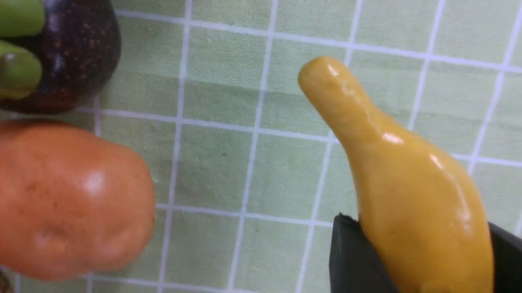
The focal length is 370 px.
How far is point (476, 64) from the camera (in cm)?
18.7
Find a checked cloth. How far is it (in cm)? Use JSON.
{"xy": [252, 171], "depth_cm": 19.9}
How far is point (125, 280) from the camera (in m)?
0.212
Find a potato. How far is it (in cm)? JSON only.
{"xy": [69, 200], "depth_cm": 13.9}
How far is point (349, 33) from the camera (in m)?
0.183
